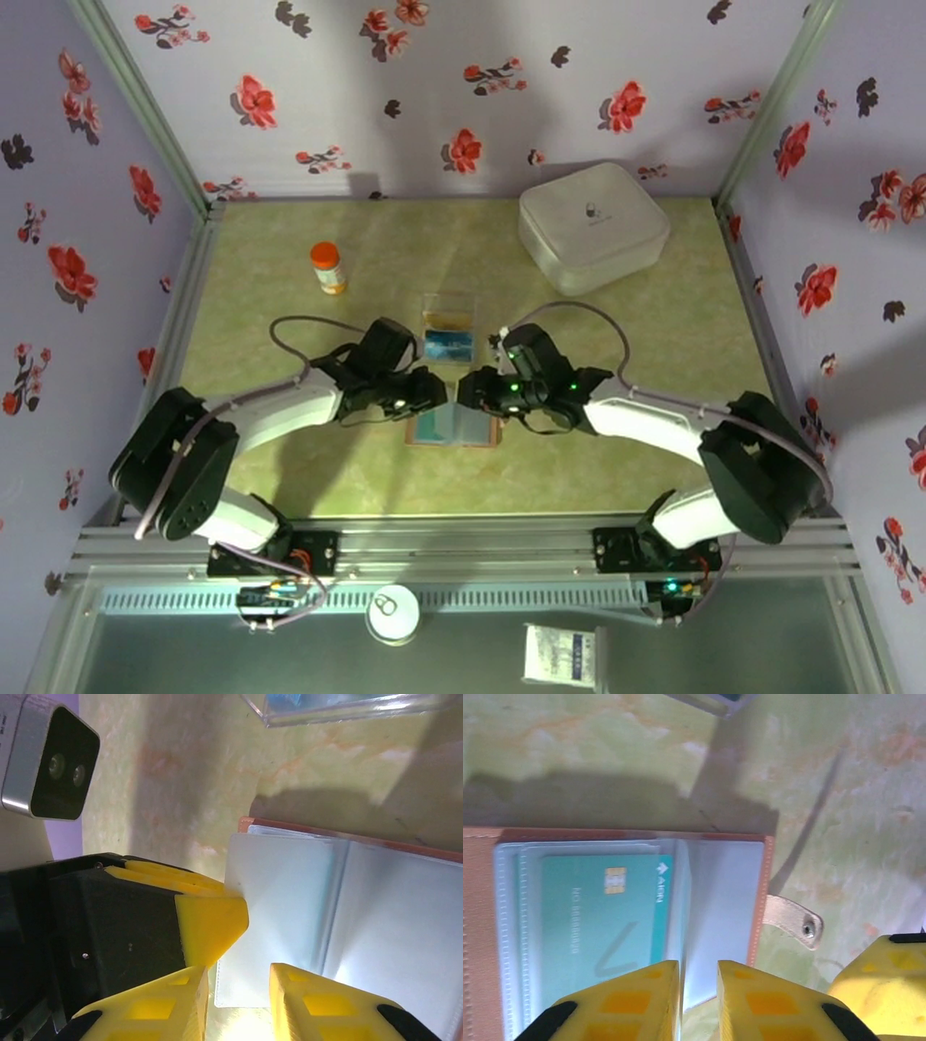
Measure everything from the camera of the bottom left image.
- How much more forward travel do the fingers need to be level with the brown leather-like card holder at (x=391, y=932) in centimeters? Answer in JSON.
- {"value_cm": 3.5}
- how far sideways is the brown leather-like card holder at (x=391, y=932) from the tool tip
Give it in centimeters. Answer in JSON. Positive means left.
- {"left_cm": -7.0}
